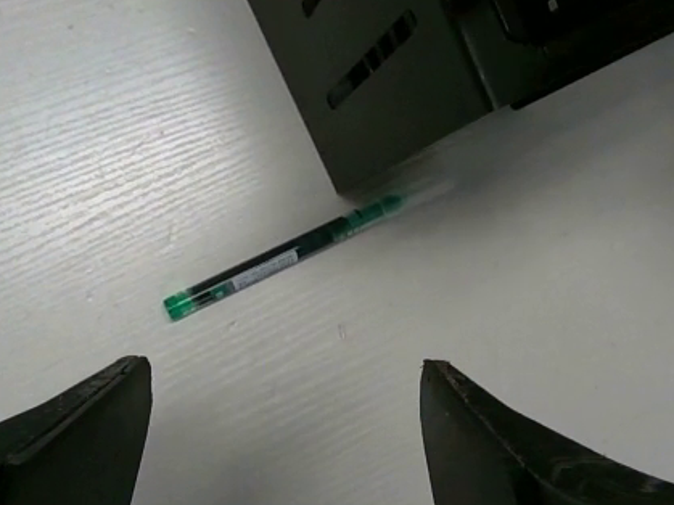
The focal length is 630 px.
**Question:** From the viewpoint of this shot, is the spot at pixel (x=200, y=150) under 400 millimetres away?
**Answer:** Yes

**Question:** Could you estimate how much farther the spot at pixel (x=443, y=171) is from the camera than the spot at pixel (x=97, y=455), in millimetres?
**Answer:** 196 millimetres

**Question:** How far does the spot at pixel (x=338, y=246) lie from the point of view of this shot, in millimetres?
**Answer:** 285 millimetres

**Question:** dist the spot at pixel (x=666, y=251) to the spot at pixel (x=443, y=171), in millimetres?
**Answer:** 134 millimetres

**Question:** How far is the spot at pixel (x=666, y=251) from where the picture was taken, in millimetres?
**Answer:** 340 millimetres

